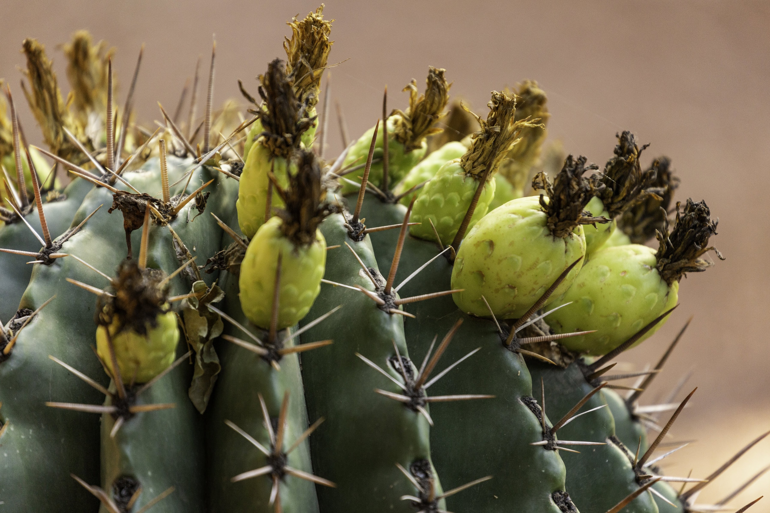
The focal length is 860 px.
- the yellow-green fruit near (x=513, y=261) depth from viewpoint (cm): 22
- depth gap the unripe cactus fruit near (x=633, y=284) vs the green cactus fruit near (x=270, y=148) (cm): 4
- sensor-to-spot at pixel (x=269, y=414) distance (cm): 20
- depth to the spot at pixel (x=149, y=357) (cm): 19
